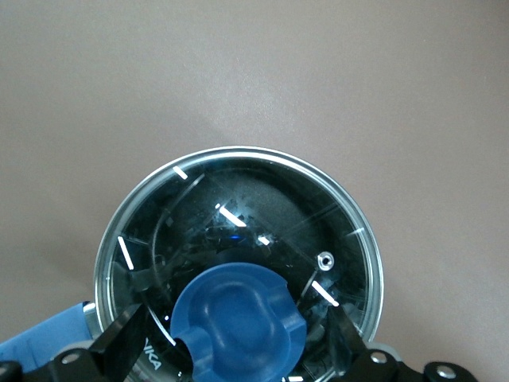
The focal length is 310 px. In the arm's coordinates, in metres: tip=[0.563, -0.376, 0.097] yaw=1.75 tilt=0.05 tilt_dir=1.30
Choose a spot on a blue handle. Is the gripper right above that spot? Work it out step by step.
Blue handle: pixel (44, 341)
Where the gripper would land: (237, 311)
Offset right in the image ≈ -0.117 m
Offset up in the image ≈ -0.027 m
Image right, in the arm's axes = (cos(yaw), sin(yaw)) = (cos(1.75), sin(1.75)) = (-0.178, 0.984)
Image up, in the arm's axes = (-sin(yaw), cos(yaw)) = (-0.984, -0.178)
Move = offset right × image right + offset up × image up = -0.117 × (-0.178, 0.984) + (-0.027) × (-0.984, -0.178) = (0.047, -0.110) m
New position = tip + move = (0.563, -0.376) + (0.047, -0.110) = (0.610, -0.486) m
Distance to move = √(0.047² + (-0.110)²) = 0.120 m
Lined up (within 0.02 m)? 0.120 ≥ 0.02, so no
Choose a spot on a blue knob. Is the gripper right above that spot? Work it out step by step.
Blue knob: pixel (238, 319)
Where the gripper would land: (237, 311)
Offset right in the image ≈ 0.001 m
Offset up in the image ≈ 0.007 m (as if seen from straight overhead; perspective puts the point's pixel below the landing spot)
Image right, in the arm's axes = (cos(yaw), sin(yaw)) = (cos(1.75), sin(1.75)) = (-0.178, 0.984)
Image up, in the arm's axes = (-sin(yaw), cos(yaw)) = (-0.984, -0.178)
Move = offset right × image right + offset up × image up = 0.001 × (-0.178, 0.984) + 0.007 × (-0.984, -0.178) = (-0.007, 0.000) m
New position = tip + move = (0.563, -0.376) + (-0.007, 0.000) = (0.556, -0.376) m
Distance to move = √((-0.007)² + 0.000²) = 0.007 m
Lined up (within 0.02 m)? 0.007 < 0.02, so yes
